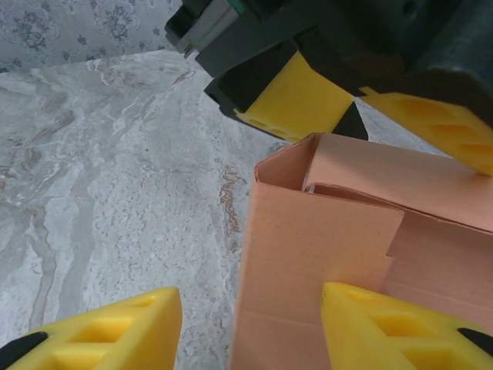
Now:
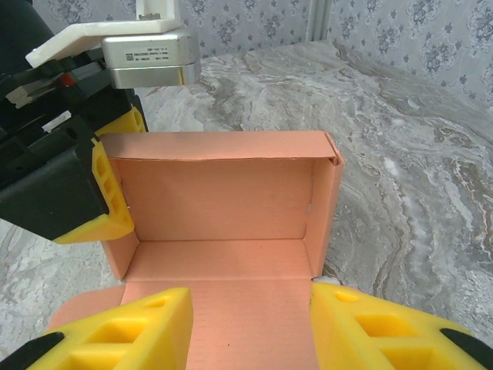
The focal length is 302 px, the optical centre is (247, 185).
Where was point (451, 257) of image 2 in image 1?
out of view
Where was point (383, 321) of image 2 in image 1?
on the gripper
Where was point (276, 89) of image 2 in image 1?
hidden
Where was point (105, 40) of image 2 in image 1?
moved
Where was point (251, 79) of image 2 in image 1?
hidden
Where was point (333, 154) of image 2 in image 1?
out of view
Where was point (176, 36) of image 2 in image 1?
moved
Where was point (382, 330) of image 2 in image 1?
on the gripper
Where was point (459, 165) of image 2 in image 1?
out of view
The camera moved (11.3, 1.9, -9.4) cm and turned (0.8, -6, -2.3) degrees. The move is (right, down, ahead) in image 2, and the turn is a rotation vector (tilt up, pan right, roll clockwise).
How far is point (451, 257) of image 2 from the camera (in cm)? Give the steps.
Match in image 1: out of view, so can't triangulate
Depth ≈ 24.4 cm
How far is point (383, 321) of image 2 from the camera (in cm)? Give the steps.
Match in image 1: it moves with the camera, so can't triangulate
Depth ≈ 7.1 cm
